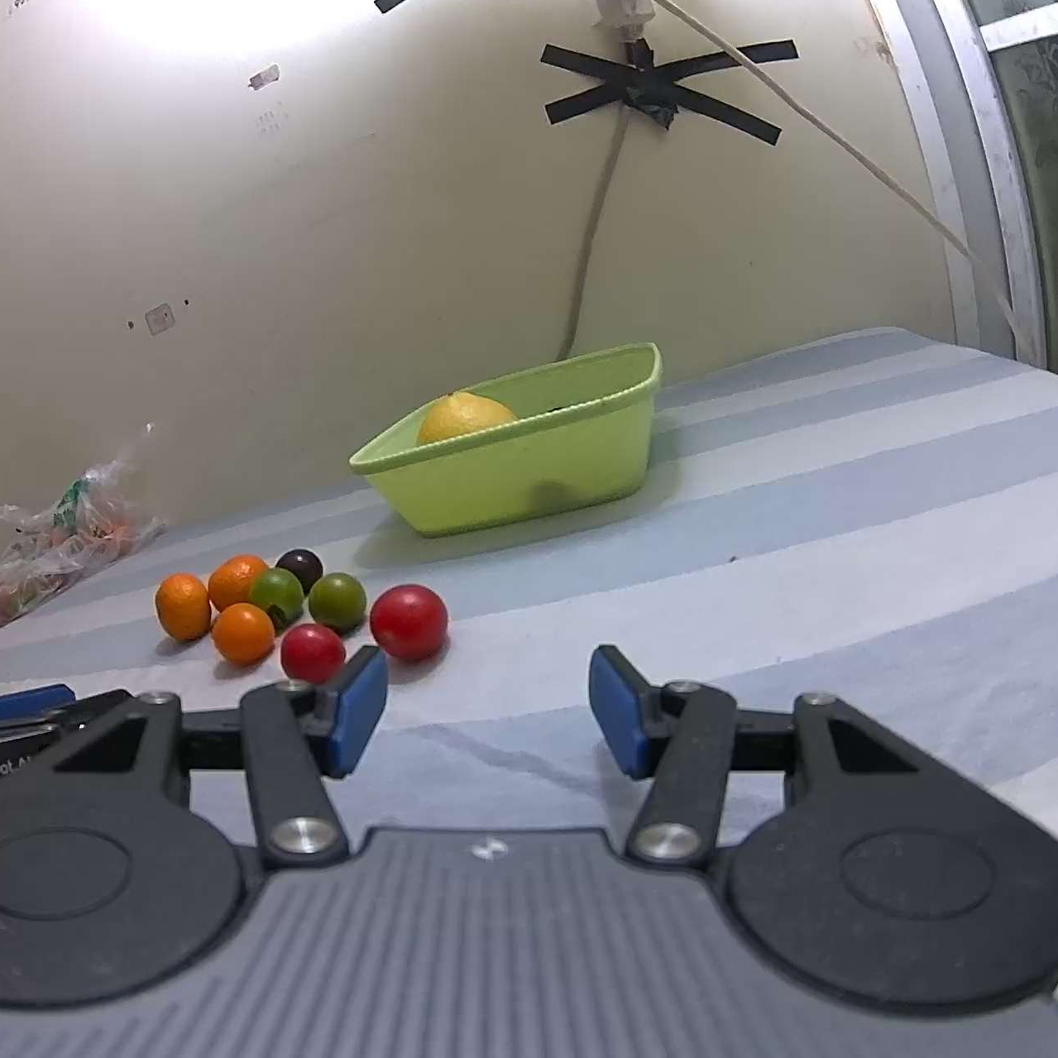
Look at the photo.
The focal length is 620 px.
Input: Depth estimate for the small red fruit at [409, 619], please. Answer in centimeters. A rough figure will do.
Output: 22 cm.
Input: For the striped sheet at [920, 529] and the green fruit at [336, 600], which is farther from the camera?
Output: The green fruit.
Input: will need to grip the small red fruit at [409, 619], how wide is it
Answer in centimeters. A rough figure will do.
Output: 3 cm.
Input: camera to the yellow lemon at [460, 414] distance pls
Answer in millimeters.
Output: 342 mm.
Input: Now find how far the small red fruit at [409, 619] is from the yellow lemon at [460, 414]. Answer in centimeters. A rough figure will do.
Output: 15 cm.
